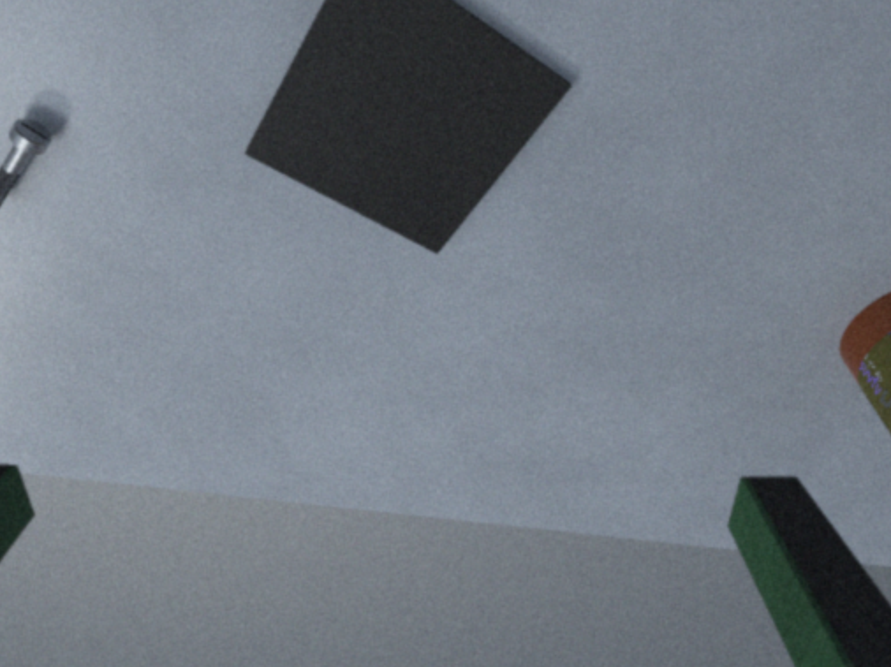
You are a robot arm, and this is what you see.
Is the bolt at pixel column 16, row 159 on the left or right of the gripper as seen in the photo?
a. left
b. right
a

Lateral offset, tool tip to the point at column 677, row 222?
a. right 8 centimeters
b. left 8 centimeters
a

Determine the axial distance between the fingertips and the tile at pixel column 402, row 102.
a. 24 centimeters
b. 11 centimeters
b

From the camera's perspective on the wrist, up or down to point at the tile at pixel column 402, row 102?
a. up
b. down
a

